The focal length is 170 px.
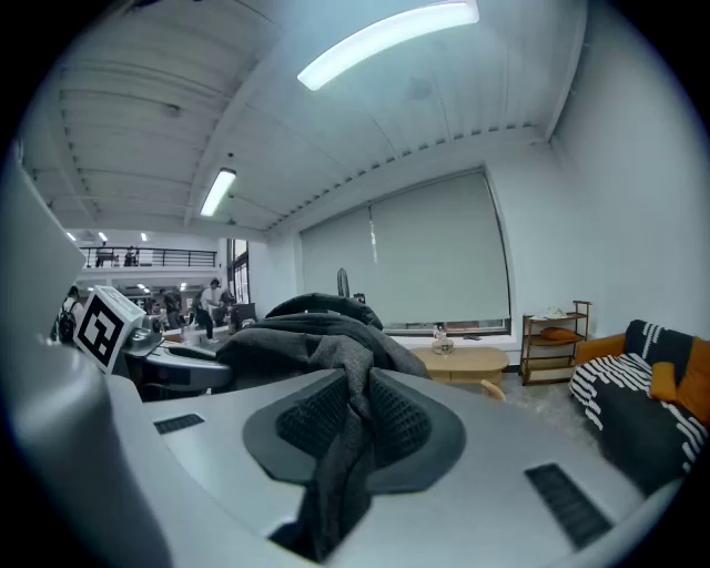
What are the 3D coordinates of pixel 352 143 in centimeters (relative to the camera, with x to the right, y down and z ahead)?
(-4.9, -224.8, 218.6)

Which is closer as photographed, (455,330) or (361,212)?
(455,330)

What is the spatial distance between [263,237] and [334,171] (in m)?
3.528

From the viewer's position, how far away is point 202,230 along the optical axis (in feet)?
11.798

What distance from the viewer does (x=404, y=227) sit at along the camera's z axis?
300.0 centimetres

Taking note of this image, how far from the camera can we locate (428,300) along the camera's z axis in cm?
278.4

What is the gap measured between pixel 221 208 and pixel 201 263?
5.950 metres

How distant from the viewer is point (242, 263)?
722.8 centimetres

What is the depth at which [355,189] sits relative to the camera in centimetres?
310.0

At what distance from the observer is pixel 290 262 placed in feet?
14.965

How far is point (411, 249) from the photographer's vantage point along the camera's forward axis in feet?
9.657

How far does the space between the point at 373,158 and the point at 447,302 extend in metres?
2.806

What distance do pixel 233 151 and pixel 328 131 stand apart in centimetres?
149.7

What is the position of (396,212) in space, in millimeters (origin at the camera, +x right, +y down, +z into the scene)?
(797, -1442, 3068)

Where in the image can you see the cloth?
(354, 433)

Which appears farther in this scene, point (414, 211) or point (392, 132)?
point (414, 211)

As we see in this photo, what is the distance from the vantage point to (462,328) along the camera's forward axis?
268.6 centimetres
